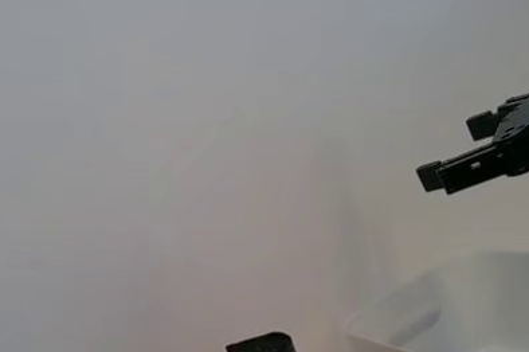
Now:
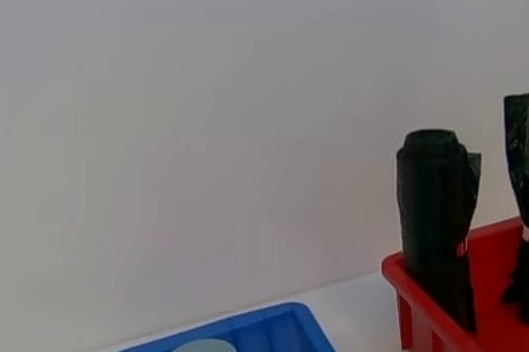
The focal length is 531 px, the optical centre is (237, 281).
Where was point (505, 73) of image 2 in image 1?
[241, 307]
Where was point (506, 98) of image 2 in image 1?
[227, 347]
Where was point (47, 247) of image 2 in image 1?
out of view
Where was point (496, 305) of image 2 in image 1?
out of view
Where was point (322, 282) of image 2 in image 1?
out of view
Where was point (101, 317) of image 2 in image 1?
out of view
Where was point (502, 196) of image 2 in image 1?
out of view
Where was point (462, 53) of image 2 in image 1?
[198, 301]
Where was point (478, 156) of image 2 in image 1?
out of view
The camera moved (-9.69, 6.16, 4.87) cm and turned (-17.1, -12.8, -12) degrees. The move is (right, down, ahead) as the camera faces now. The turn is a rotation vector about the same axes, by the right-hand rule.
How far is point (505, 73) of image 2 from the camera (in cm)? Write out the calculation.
Same point in image 1: (241, 307)
Lens distortion: small
With the camera's turn undone = (241, 307) rotated by (17.1, 12.8, 12) degrees = (375, 158)
Parallax in x = 375 - 505 = -130 px
Pixels from centre = 375 - 237 = 138 px
Depth = (focal length * move right - pixels from centre * move ahead) / parallax = (531 * (-9.69) - 138 * 4.87) / (-130) = (-5145.39 - 672.06) / (-130) = -5817.45 / (-130) = 44.7 cm
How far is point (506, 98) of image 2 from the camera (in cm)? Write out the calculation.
Same point in image 1: (227, 347)
Lens distortion: small
With the camera's turn undone = (227, 347) rotated by (17.1, 12.8, 12) degrees = (351, 197)
Parallax in x = 351 - 506 = -155 px
Pixels from centre = 351 - 237 = 114 px
Depth = (focal length * move right - pixels from centre * move ahead) / parallax = (531 * (-9.69) - 114 * 4.87) / (-155) = (-5145.39 - 555.18) / (-155) = -5700.57 / (-155) = 36.8 cm
